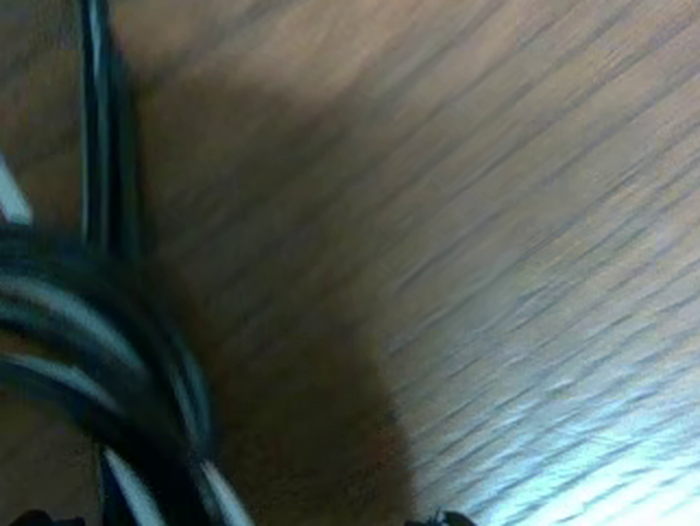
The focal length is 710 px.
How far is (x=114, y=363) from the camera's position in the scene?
0.095m

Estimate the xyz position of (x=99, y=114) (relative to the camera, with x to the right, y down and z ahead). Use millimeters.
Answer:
(-37, -22, 101)

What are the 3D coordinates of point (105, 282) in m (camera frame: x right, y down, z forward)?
(-0.035, 0.003, 0.098)

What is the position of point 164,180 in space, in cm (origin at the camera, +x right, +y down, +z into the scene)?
(-2.8, -1.2, 10.4)

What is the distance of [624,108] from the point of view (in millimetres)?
104

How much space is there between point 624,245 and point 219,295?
57 mm

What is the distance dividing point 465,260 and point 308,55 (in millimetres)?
37

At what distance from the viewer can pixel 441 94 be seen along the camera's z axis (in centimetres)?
10.4

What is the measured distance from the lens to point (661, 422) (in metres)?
0.105

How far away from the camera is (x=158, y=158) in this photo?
104 millimetres

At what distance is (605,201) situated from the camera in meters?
0.105

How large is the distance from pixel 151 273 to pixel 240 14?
40 mm

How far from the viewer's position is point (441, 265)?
0.104 metres

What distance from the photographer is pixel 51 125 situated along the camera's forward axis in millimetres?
103

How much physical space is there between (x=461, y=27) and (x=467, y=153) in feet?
0.058

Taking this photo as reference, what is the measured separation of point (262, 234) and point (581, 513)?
0.061 meters

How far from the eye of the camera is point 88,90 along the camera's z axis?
102 millimetres

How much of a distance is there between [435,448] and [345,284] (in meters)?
0.027
